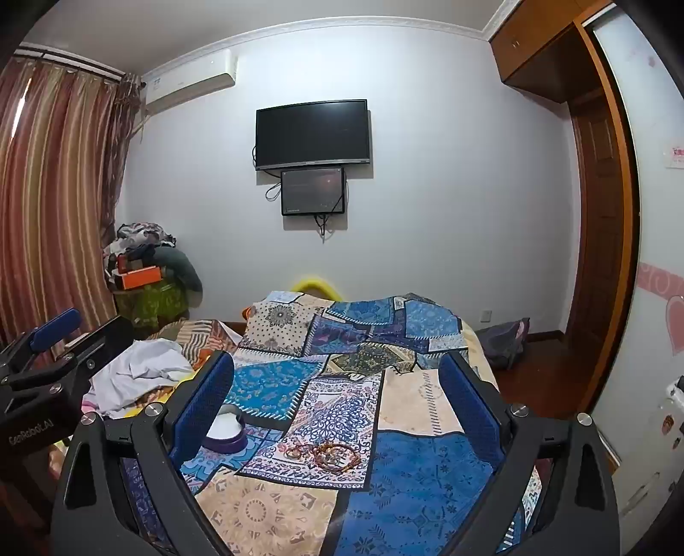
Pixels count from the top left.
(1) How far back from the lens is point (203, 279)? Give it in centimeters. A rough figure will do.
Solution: 184
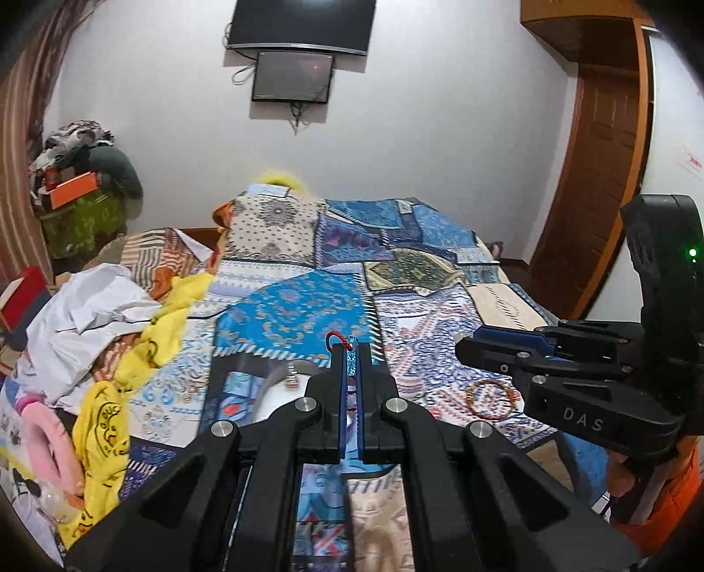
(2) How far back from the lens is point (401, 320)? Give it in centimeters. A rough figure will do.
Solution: 41
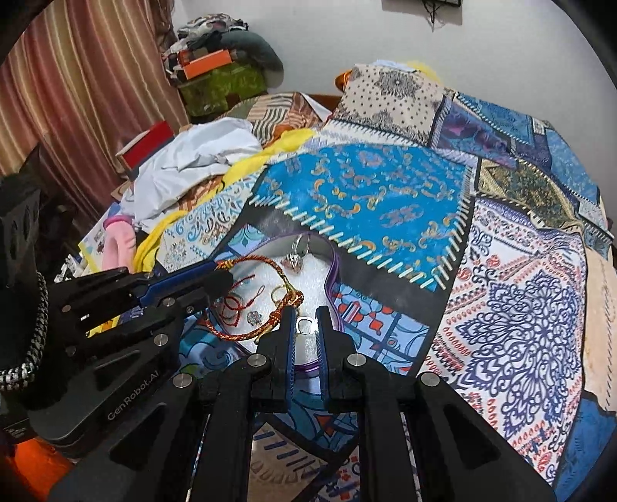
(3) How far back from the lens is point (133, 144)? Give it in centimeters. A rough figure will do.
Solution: 78
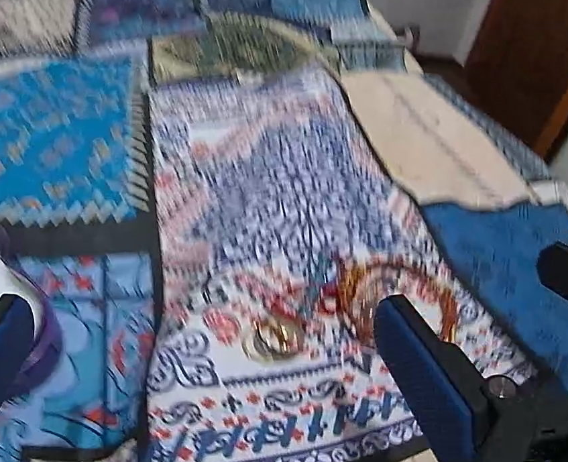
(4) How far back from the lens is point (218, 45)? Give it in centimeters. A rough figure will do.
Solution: 44
